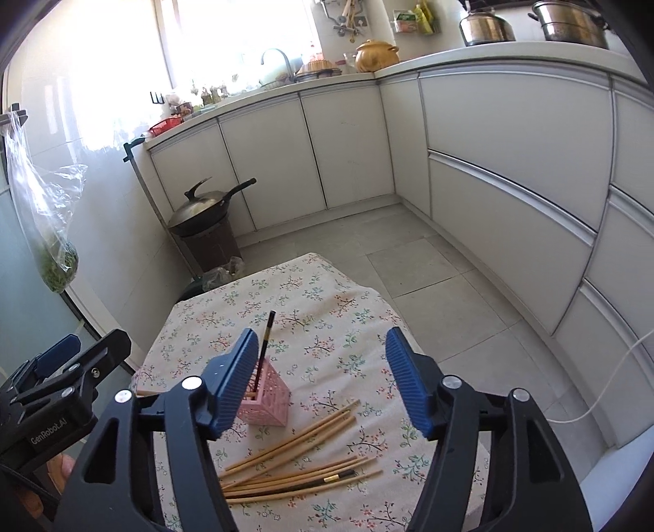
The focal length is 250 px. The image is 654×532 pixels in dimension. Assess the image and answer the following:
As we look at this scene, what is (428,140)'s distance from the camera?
2.708 ft

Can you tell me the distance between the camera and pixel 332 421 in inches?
12.55

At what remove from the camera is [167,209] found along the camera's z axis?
1.110m

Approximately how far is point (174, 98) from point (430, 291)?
1.909m

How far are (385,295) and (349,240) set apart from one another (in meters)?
0.431

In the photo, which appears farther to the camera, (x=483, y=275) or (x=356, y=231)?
(x=356, y=231)

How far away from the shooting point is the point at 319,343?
450mm

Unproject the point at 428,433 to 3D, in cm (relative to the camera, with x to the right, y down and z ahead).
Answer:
(3.3, 5.1, 6.2)

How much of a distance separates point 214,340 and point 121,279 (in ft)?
1.667

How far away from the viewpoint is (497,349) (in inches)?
22.82

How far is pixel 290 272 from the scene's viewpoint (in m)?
0.633

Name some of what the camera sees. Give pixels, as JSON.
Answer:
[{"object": "gold band", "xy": [332, 478]}]

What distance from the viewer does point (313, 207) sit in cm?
133.4

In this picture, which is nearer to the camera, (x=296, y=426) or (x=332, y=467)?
(x=332, y=467)

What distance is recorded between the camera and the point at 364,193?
1338mm

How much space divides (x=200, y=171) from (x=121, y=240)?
0.555m

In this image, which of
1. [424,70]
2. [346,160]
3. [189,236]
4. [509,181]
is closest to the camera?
[509,181]

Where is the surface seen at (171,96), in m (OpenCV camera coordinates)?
(-1.029, -1.182, 1.165)
